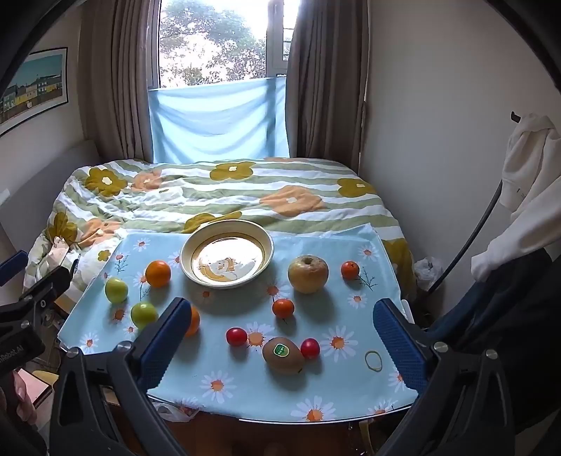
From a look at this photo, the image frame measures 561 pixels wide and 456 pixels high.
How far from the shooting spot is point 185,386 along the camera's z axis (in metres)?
0.246

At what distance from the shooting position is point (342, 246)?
1.620 feet

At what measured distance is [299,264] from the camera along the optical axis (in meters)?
0.372

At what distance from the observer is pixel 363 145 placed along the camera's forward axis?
136.9cm

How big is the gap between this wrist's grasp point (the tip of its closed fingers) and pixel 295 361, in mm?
191

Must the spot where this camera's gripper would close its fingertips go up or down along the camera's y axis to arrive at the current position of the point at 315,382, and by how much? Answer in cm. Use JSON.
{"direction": "down", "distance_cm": 17.3}

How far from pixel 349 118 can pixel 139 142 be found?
5.265 feet

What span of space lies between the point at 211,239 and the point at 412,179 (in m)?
0.964

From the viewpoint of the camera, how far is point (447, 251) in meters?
0.698

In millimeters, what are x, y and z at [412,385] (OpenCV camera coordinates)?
(55, 61, 61)

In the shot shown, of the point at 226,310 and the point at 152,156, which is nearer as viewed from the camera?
the point at 226,310

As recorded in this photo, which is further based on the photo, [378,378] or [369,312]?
[369,312]

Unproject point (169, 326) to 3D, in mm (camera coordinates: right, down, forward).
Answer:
(-51, 39, 82)

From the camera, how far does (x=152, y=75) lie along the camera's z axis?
106.1 centimetres

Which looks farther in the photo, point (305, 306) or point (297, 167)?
point (297, 167)

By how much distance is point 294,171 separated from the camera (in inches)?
47.61

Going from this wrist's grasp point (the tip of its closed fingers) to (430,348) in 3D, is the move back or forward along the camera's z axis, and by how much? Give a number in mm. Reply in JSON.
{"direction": "back", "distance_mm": 66}

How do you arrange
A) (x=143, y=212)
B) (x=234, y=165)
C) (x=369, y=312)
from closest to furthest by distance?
(x=369, y=312)
(x=143, y=212)
(x=234, y=165)

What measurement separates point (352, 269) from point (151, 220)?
89.3 centimetres

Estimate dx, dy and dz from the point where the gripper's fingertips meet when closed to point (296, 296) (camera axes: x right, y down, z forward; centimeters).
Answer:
(2.7, 6.9, 25.8)

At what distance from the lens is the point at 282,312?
335mm

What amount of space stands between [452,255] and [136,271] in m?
1.054

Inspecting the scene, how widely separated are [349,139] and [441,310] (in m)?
1.278

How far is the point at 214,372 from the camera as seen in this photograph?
27.1cm

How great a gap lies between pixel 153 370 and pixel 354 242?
19.78 inches

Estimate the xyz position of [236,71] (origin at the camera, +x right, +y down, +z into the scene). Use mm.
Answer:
(-331, -1247, 1217)

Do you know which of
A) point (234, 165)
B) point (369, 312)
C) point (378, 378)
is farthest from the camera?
point (234, 165)
